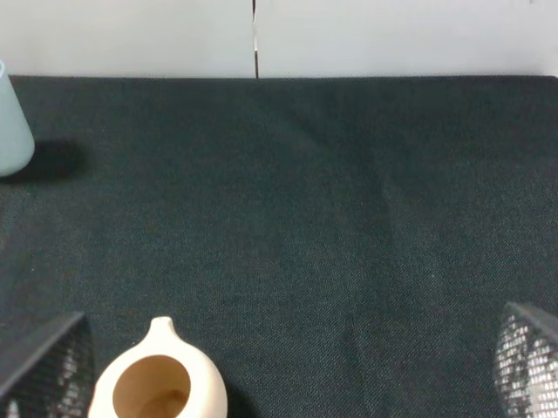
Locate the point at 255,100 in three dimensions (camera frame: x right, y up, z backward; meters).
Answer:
(-0.030, 0.128, -0.621)

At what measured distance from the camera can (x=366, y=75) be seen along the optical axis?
0.653 meters

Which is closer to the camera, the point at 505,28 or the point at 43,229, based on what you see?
the point at 43,229

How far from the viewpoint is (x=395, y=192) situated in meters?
0.523

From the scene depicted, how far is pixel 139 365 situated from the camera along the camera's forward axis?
1.114 ft

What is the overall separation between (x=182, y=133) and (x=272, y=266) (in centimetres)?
20.3

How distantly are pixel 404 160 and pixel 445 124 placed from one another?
0.265ft

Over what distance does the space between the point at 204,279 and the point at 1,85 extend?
25.0 centimetres

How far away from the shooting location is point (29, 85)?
0.636 meters

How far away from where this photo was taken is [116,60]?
63.9 cm

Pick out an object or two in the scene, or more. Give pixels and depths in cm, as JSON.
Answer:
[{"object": "beige pitcher", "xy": [161, 394], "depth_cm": 36.4}]

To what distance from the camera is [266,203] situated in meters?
0.512

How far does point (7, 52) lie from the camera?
630 mm

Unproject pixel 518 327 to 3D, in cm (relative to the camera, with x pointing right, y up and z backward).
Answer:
(5.2, -2.6, -11.8)

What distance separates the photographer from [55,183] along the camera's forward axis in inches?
20.79

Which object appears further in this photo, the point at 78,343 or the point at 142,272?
the point at 142,272

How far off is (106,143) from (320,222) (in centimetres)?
24.8

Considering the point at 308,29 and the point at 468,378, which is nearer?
the point at 468,378
